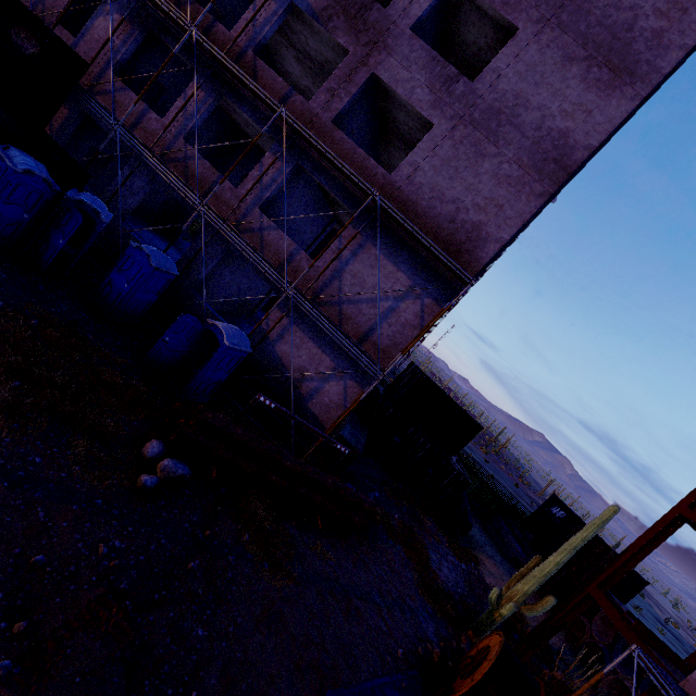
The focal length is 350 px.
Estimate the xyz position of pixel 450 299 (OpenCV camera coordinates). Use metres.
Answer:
(3.51, -1.65, 11.90)

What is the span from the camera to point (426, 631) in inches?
391

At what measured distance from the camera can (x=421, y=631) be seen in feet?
32.0

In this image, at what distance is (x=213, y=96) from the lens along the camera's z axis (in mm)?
12898

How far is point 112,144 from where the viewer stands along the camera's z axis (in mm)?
15867

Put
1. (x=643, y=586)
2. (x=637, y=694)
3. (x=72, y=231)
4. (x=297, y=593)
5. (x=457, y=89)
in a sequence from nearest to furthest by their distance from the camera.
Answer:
(x=297, y=593)
(x=72, y=231)
(x=457, y=89)
(x=637, y=694)
(x=643, y=586)

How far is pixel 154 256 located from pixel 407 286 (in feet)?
26.7

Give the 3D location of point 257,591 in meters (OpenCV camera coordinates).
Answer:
(-1.79, 4.80, 6.87)

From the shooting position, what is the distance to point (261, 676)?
18.5 feet

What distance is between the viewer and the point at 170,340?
9.80m

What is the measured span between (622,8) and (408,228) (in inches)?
387

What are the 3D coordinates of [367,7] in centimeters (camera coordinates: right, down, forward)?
(66, -1188, 1212)

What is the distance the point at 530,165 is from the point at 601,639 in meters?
22.1

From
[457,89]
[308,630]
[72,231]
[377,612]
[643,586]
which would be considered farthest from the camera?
[643,586]

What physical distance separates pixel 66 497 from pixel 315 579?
18.3 ft

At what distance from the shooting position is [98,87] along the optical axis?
529 inches

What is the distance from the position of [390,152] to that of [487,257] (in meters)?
9.30

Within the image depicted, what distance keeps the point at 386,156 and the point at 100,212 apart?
45.6ft

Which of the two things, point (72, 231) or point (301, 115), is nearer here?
point (72, 231)

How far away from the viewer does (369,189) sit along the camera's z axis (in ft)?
36.4

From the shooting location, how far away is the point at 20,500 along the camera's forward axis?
16.9 feet

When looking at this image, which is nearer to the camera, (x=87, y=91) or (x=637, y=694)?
(x=87, y=91)
